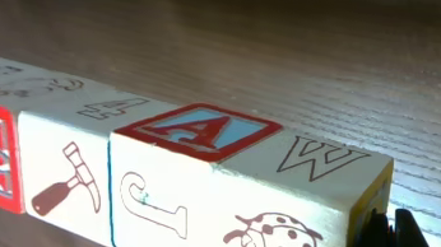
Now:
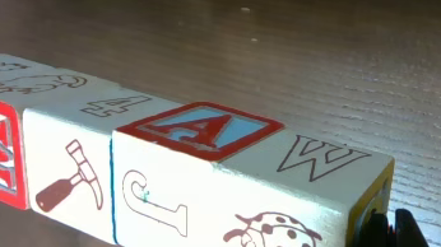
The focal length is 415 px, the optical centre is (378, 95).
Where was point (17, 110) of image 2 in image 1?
moved
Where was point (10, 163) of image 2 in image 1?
moved
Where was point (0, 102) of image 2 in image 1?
moved
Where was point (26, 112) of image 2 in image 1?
moved
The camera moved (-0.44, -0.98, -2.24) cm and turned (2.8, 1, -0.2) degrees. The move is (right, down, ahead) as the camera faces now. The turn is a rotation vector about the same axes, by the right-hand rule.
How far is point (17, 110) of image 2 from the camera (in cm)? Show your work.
Match in image 1: it moved, so can't triangulate
Depth ≈ 10.7 cm
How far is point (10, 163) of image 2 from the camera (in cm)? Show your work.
Match in image 1: it moved, so can't triangulate
Depth ≈ 11.1 cm
